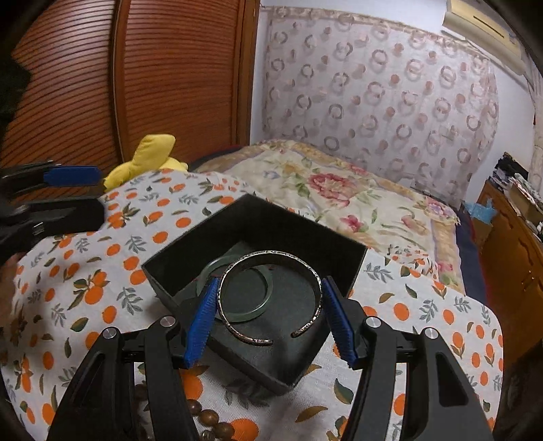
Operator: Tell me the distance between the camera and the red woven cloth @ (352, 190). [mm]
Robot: Not visible.
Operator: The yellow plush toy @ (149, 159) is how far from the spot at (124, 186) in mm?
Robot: 202 mm.
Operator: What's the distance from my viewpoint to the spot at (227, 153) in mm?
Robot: 1091 mm.
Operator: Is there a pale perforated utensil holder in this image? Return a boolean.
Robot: False
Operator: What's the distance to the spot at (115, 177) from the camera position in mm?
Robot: 419 mm.
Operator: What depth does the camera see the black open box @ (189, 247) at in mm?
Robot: 167 mm.
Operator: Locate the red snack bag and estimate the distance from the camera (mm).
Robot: Not visible.
